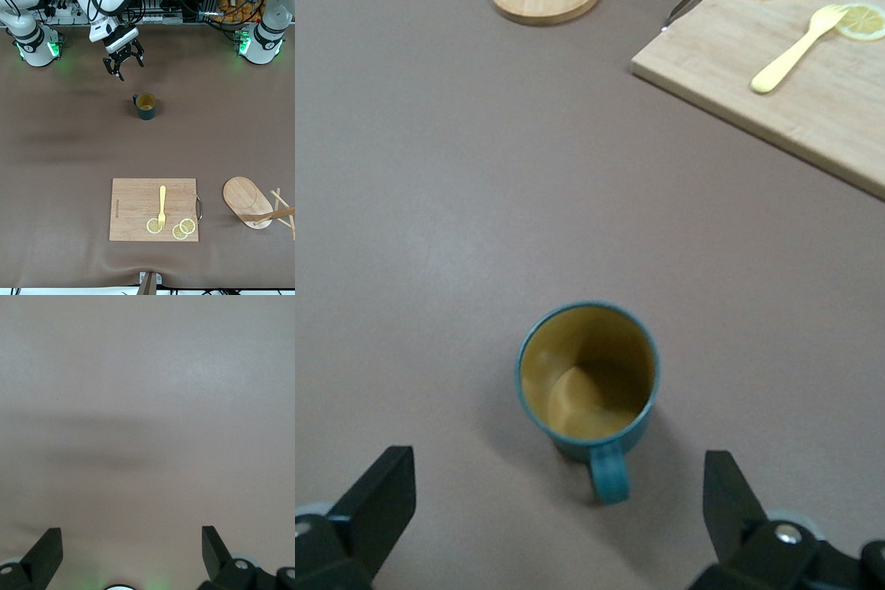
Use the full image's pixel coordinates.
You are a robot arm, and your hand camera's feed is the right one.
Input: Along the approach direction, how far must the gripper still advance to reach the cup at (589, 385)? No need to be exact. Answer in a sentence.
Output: The forward offset of the cup at (589, 385) from the gripper's fingertips along the approach axis is 202 mm.
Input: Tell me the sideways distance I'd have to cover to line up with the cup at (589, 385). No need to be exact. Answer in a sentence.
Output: I need to move sideways to line up with the cup at (589, 385), and the move is 8 mm to the right.
